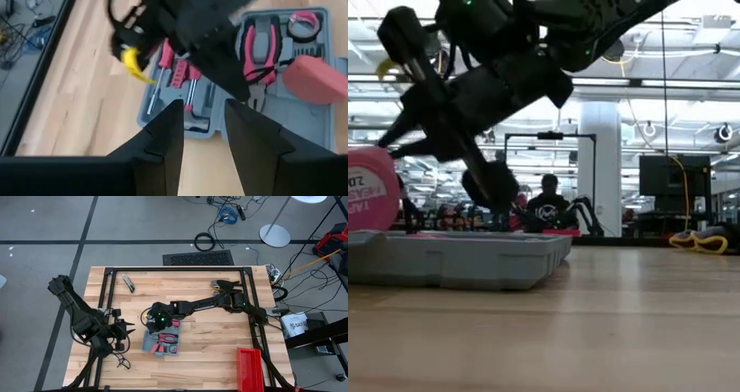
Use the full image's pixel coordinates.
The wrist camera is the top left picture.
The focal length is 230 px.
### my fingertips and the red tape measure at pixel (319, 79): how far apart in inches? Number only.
7.5

